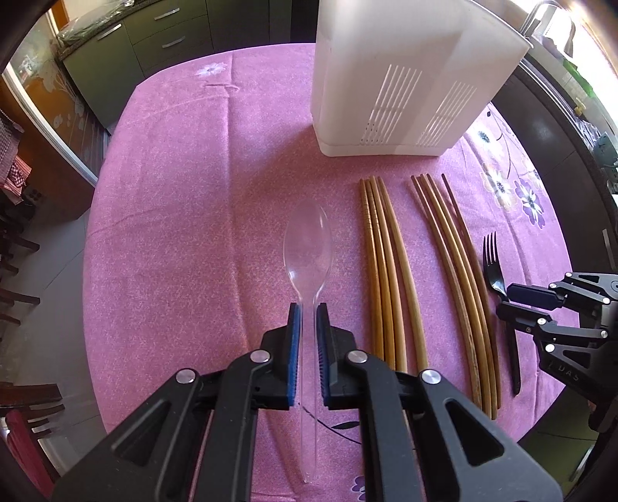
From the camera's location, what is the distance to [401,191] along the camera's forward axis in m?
0.18

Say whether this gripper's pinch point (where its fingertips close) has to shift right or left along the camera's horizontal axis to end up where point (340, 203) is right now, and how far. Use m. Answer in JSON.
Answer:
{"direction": "right", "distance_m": 0.025}

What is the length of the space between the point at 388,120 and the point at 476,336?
0.590 ft

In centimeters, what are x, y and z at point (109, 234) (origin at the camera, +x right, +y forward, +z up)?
(-17.1, 15.4, 1.6)

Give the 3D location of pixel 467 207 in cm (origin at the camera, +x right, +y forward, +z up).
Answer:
(15.1, 18.5, 4.3)

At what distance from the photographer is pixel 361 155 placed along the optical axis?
0.19 metres

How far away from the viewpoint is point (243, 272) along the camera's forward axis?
0.15 m

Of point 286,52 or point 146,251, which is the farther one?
point 286,52

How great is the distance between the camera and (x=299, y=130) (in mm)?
195

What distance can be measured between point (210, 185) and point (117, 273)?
10.7 cm

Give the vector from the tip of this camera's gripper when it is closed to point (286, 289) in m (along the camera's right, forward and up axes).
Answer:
(-0.013, 0.023, 0.011)

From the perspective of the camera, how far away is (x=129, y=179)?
0.17m

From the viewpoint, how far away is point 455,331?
151mm

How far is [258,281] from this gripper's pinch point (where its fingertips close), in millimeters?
42

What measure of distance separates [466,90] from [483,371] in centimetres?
21.7

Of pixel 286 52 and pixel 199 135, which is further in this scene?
pixel 286 52

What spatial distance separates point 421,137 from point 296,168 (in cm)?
11.0

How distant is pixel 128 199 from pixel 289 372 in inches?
7.86

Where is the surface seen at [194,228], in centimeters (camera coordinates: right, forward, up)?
(-8.3, 16.1, 1.8)

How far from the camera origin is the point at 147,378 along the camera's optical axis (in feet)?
0.41

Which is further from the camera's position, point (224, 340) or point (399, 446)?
point (224, 340)

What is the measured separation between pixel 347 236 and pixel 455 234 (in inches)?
3.79

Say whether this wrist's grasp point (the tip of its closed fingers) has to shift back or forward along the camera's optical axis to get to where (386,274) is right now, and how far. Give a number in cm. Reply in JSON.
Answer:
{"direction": "forward", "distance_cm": 2.6}

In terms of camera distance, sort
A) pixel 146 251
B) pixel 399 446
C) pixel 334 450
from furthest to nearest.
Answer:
pixel 146 251 > pixel 334 450 > pixel 399 446

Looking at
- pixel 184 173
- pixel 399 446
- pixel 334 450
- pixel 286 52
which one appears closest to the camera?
pixel 399 446

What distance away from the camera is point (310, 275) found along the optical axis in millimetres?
138

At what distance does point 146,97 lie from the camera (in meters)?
0.21
